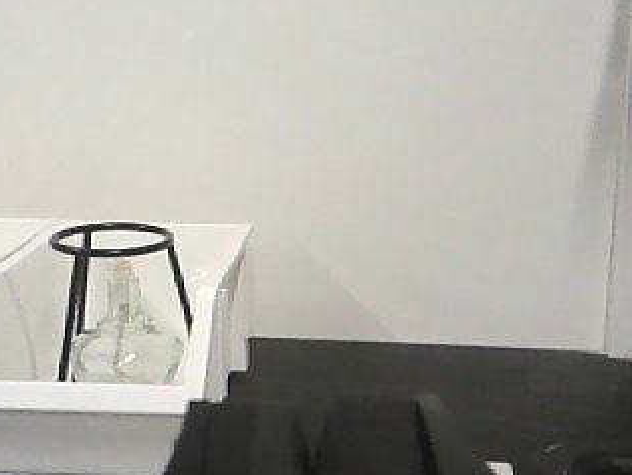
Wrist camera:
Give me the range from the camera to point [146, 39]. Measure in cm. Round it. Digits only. 83
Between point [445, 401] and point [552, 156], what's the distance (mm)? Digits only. 224
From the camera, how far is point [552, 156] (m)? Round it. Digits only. 0.82
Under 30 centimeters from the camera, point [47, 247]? nope
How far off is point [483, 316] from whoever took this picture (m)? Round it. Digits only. 0.85
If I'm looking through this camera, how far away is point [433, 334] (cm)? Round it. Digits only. 86
